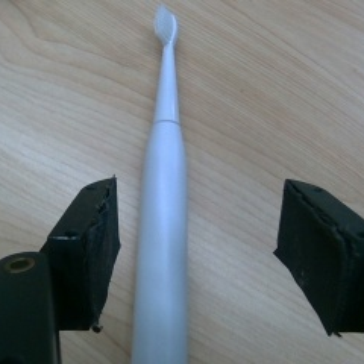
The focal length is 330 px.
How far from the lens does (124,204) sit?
0.596 feet

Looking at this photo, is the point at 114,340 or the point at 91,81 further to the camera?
the point at 91,81

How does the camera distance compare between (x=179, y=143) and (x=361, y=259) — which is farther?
(x=179, y=143)

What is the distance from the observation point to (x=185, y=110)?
20.7 centimetres

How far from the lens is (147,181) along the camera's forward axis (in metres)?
0.173

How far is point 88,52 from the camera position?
21.0 cm

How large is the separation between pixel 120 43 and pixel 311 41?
0.138 m

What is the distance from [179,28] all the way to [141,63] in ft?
0.132

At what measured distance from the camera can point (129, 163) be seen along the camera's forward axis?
19.0 centimetres

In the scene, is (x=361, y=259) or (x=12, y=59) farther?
(x=12, y=59)

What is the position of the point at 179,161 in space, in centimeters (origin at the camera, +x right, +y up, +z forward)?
(-0.1, 1.1, 17.7)

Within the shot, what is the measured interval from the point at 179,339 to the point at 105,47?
0.584ft

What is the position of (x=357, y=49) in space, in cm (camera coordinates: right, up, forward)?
(12.9, 9.8, 24.7)

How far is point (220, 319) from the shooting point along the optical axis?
0.171 metres

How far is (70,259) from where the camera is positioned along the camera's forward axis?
0.070m

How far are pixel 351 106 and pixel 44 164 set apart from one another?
20.2cm

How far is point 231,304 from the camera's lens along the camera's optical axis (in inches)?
6.86
